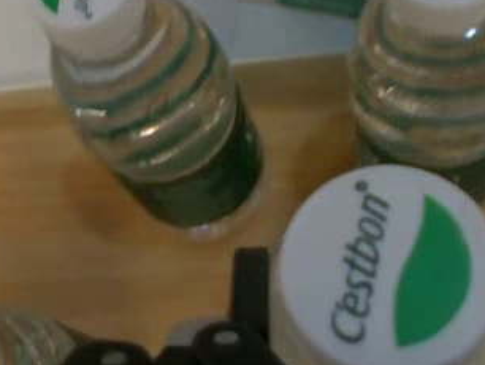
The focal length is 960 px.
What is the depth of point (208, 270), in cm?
43.4
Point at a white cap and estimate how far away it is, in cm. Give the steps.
Position in the image: (390, 268)
Opposite edges: (313, 352), (468, 197)
Size in the image = √((468 − 313)² + (352 − 197)²) = 219 px
Real size ≈ 3.8 cm
Distance = focal length × real size / size in the image = 960 × 3.8 / 219 = 16.7 cm
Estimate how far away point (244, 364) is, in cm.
12.7
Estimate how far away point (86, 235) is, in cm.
45.3
